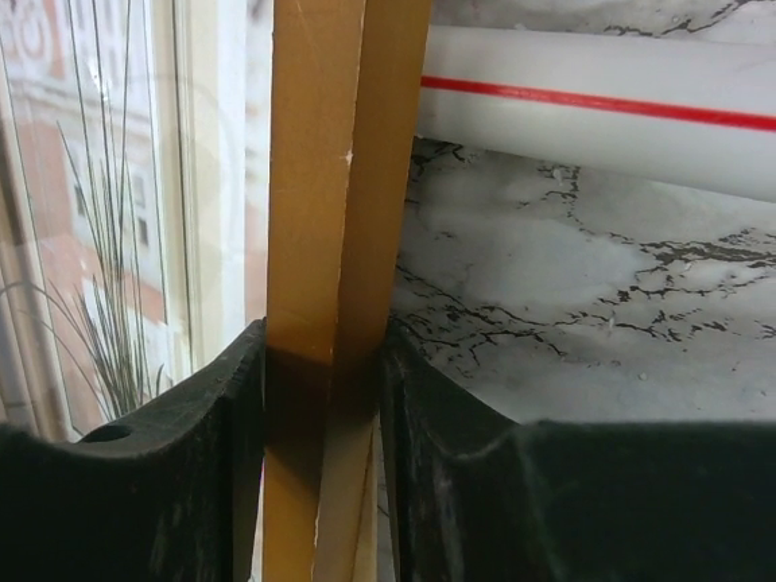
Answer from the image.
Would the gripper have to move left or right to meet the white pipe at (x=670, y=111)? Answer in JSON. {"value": "right"}
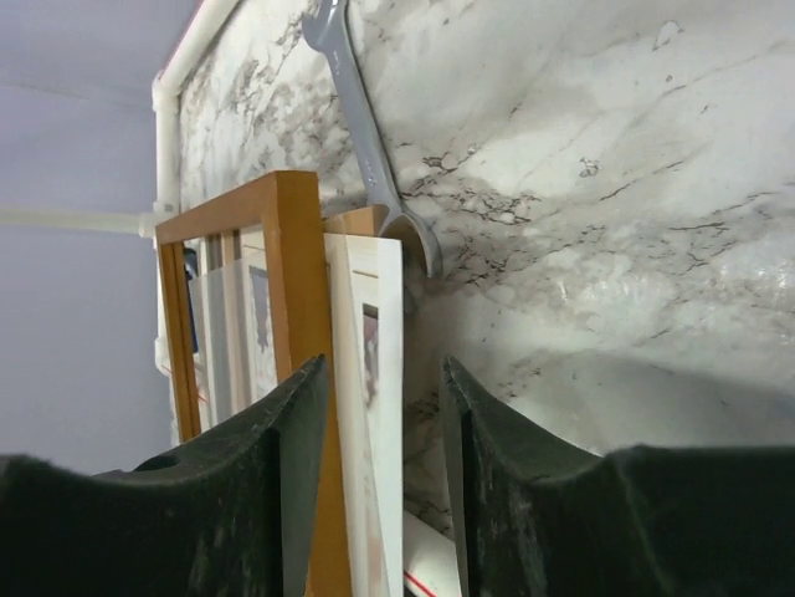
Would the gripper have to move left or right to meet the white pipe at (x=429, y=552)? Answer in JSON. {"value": "right"}
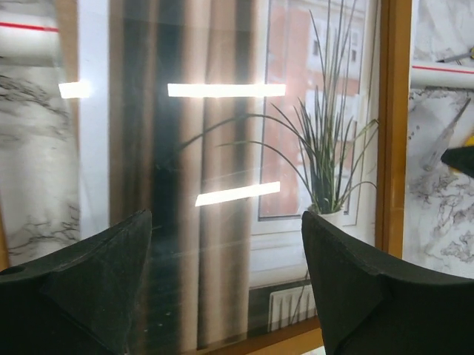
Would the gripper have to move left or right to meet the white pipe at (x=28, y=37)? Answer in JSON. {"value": "left"}
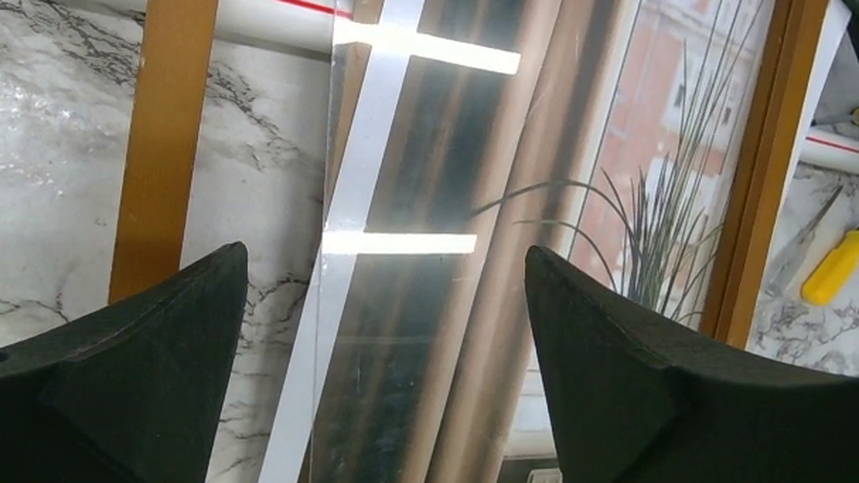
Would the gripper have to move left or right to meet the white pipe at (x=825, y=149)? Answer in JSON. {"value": "right"}
